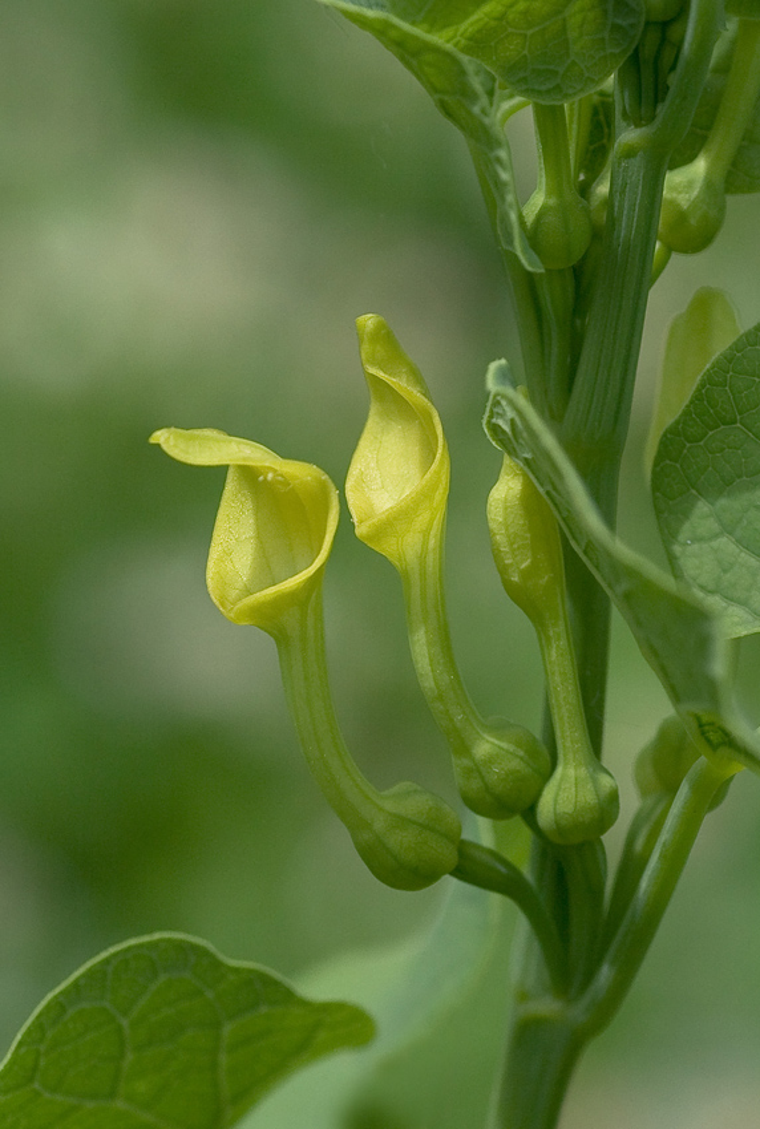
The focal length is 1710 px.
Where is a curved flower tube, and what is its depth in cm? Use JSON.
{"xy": [417, 553], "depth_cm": 10.1}
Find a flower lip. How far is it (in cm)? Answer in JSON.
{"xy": [396, 449], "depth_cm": 10.0}
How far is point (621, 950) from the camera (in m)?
0.102
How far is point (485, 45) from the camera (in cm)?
8.8
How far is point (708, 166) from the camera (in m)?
0.100
